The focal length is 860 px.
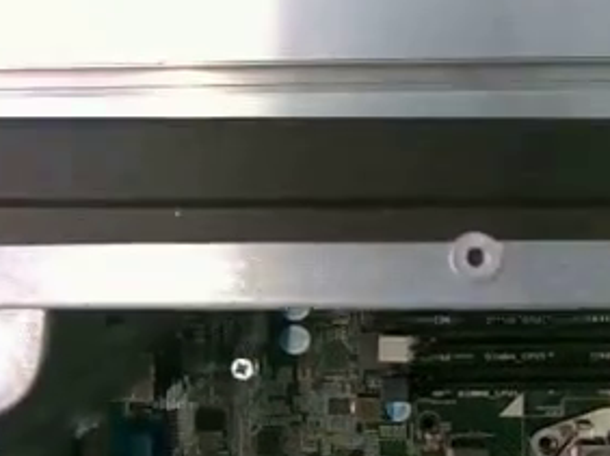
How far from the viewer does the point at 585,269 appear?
0.269 ft

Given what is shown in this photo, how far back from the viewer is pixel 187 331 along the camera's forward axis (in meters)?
0.241

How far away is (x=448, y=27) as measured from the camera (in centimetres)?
26.2

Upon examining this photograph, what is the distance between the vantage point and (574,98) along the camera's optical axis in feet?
0.853

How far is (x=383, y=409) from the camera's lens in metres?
0.235

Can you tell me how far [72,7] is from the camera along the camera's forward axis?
0.265 metres

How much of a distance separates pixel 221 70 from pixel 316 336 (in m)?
0.089

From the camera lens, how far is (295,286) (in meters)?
0.086

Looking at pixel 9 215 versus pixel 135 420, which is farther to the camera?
pixel 135 420

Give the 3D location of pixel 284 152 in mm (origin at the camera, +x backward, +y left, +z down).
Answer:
(-84, 2, -7)

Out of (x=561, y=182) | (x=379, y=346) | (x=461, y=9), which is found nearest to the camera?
(x=561, y=182)

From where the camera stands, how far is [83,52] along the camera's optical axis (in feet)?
0.872

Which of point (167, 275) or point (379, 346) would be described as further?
point (379, 346)

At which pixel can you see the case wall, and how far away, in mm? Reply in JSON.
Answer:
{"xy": [418, 165], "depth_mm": 83}

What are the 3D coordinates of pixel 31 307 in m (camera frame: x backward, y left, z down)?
(-0.090, 0.027, 0.008)

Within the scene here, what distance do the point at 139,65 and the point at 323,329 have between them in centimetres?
10.0

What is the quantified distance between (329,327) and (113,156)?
0.156 m
